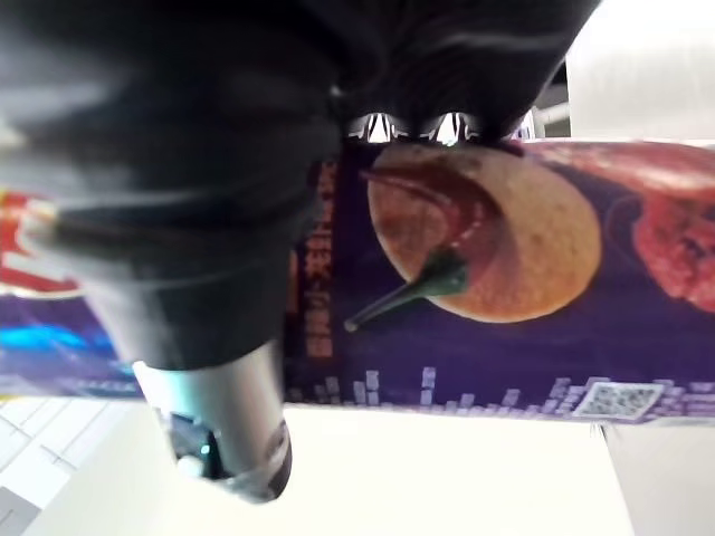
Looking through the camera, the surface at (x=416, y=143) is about 85 millimetres away.
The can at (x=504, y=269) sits 75 millimetres from the camera.
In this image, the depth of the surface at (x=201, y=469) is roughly 73 millimetres.
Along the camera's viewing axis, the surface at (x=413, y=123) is 85 millimetres out.
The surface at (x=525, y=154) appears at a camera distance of 79 millimetres.
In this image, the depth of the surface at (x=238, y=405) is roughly 68 millimetres.
